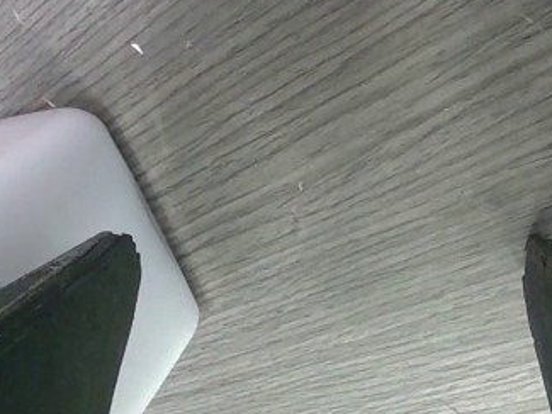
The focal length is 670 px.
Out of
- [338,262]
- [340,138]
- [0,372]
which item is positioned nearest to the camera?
[0,372]

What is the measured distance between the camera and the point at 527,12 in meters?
0.117

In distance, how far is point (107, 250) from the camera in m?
0.137

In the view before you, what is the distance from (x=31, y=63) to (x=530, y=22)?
120 mm

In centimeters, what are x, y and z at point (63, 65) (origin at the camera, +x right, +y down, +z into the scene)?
(-5.2, -3.5, 16.7)

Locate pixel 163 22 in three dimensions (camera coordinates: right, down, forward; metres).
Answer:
(-0.025, -0.041, 0.149)

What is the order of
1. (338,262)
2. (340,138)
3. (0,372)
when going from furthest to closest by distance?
(338,262)
(340,138)
(0,372)

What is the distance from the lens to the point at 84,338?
122 millimetres

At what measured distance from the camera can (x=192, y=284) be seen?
0.196m

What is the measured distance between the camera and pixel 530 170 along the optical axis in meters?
0.135

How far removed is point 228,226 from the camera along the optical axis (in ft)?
0.583

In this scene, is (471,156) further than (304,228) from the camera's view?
No

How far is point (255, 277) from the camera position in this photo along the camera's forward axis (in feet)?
0.606

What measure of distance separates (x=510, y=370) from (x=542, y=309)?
1.64 inches

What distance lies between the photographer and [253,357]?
0.205m

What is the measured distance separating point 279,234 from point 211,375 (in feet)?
0.226

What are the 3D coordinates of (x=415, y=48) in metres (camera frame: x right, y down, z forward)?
(0.028, -0.032, 0.130)

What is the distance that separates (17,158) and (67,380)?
59mm

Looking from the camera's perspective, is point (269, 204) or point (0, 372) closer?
point (0, 372)

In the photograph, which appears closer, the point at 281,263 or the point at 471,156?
the point at 471,156

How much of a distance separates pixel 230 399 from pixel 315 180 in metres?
0.097

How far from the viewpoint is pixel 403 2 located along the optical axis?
0.411ft
